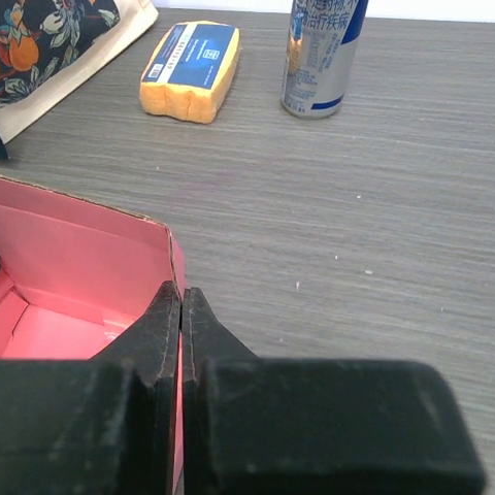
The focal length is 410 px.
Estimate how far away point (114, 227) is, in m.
0.148
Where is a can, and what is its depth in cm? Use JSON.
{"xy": [325, 26], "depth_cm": 27.9}
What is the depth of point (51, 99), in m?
0.378
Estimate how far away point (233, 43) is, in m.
0.360
